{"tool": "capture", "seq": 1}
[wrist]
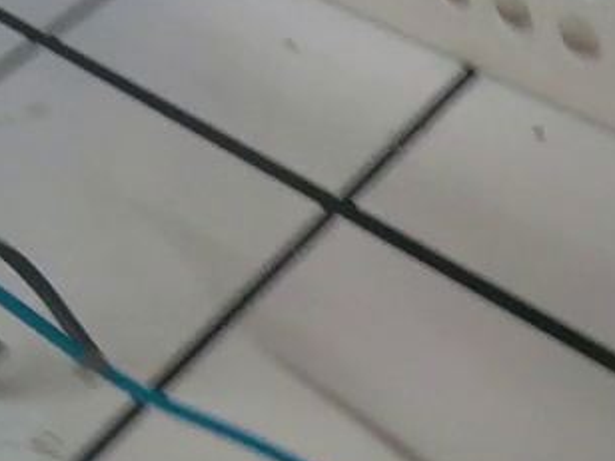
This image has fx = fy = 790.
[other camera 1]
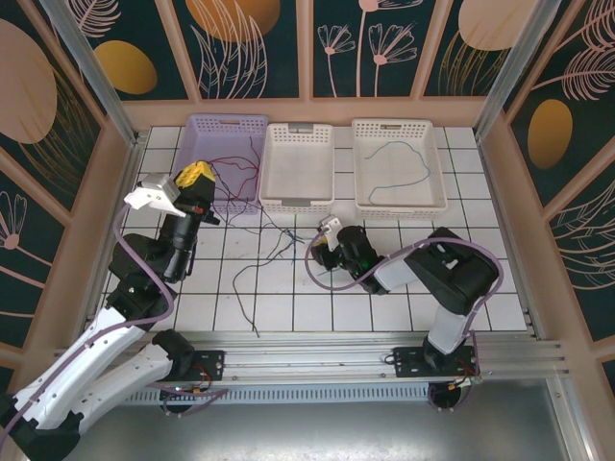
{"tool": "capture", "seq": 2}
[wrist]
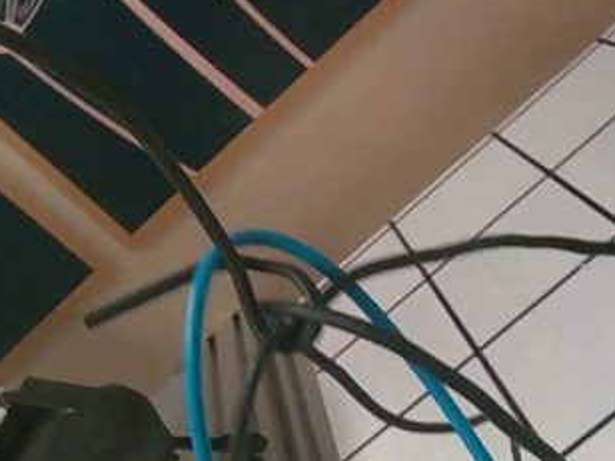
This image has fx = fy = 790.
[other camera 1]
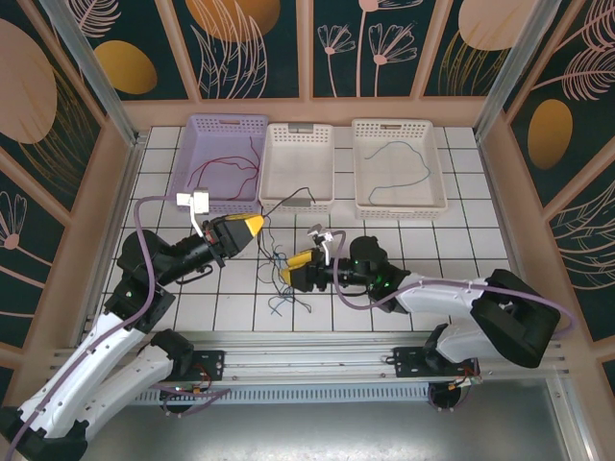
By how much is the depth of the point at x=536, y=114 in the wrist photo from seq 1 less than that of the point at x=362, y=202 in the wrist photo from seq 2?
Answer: 19.9 inches.
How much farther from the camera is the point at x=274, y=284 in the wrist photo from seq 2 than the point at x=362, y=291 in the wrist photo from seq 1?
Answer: 21.4 inches.
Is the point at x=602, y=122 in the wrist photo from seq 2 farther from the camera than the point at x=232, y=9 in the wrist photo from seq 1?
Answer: Yes.
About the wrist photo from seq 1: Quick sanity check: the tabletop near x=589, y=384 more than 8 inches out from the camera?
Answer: No.
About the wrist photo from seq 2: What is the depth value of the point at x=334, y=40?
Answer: 24.8 inches.
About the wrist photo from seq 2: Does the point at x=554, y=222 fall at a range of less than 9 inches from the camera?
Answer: No.
